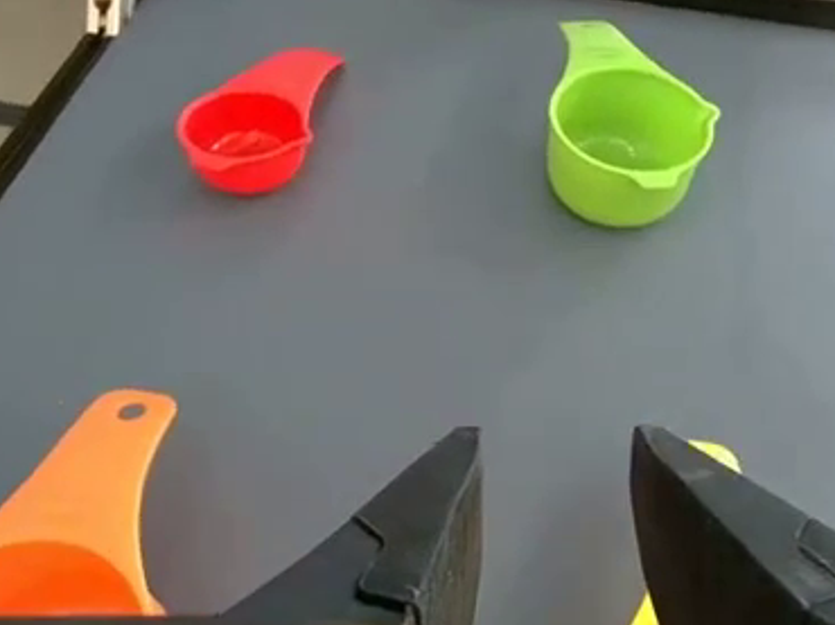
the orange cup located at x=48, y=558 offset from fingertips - left: 14.9 centimetres; down: 8.5 centimetres; forward: 9.2 centimetres
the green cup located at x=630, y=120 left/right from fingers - right: 6.0 centimetres
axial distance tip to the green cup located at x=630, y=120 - 31.9 centimetres
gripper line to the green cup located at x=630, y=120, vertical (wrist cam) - up: 2.8 centimetres
